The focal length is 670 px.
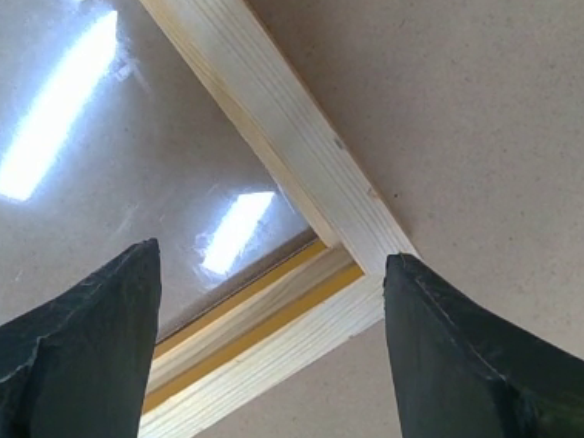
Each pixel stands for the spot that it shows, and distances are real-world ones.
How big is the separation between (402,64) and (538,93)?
1.57 inches

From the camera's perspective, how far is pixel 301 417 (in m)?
0.223

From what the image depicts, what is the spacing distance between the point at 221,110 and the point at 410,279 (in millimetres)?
80

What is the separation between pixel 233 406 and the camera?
0.190 meters

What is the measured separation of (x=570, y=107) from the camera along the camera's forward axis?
187 mm

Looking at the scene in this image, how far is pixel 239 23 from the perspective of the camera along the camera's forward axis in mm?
149

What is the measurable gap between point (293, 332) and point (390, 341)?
1.86 inches

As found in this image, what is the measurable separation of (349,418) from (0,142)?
0.139 m

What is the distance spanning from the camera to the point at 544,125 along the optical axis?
0.189 m

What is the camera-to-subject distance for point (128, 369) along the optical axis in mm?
122

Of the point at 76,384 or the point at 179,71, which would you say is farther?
the point at 179,71

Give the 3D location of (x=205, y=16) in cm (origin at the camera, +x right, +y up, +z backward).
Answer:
(-1.9, 4.6, -14.7)

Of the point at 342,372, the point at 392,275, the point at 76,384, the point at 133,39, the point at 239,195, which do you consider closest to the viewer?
the point at 76,384

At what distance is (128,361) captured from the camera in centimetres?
12.2

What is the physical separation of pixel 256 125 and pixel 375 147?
4.1 cm

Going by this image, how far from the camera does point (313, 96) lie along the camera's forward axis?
178mm

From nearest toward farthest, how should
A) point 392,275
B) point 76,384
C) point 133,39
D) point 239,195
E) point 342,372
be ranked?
point 76,384 < point 392,275 < point 133,39 < point 239,195 < point 342,372

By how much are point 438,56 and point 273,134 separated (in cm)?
5.2

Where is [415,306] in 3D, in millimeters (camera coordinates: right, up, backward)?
(20, -14, -112)

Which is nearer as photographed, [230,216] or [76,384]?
[76,384]

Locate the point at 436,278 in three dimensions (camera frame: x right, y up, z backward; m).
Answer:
(0.026, -0.011, -0.124)

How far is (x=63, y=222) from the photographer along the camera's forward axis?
0.185 m
